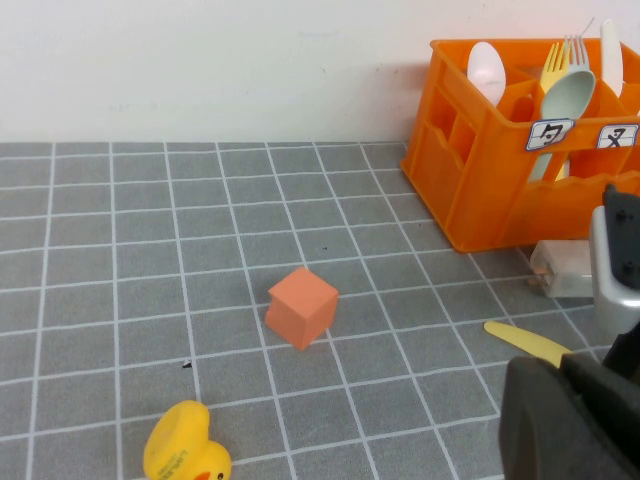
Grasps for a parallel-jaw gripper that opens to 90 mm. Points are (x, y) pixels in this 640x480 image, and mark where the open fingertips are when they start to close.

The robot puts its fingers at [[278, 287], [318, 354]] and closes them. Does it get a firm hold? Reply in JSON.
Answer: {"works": true}

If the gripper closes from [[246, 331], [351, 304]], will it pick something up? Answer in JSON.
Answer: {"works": true}

